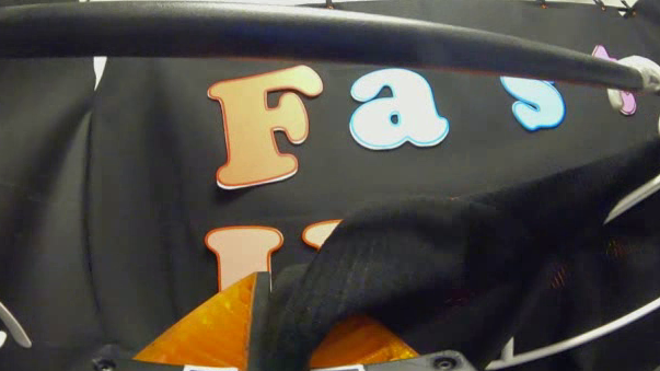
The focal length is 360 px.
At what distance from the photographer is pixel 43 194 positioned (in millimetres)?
559

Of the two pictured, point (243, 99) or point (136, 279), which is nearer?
point (136, 279)

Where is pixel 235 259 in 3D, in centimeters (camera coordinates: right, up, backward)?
(-18.8, -18.3, -70.2)

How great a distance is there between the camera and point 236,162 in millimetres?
751

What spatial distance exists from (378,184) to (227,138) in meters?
0.358

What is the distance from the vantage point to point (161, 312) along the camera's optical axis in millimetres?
682

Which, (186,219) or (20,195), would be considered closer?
(20,195)

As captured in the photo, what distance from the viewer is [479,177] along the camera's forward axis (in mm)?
759

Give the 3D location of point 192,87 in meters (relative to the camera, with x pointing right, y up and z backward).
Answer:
(-0.348, 0.275, -0.800)

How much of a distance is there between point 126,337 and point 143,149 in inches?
20.37

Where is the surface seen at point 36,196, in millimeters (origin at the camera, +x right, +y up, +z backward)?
(-589, -67, -539)

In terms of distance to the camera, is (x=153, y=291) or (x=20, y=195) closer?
(x=20, y=195)

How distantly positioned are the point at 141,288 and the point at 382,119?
0.701m

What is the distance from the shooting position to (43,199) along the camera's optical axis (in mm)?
557

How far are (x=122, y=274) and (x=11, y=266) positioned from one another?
25.4 cm

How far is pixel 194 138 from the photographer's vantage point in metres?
0.768

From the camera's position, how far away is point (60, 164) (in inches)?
24.54

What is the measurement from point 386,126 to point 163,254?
608 millimetres

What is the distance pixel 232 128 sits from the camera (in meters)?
0.771

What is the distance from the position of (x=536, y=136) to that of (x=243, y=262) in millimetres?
757

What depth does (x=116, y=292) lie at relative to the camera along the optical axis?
63.9cm
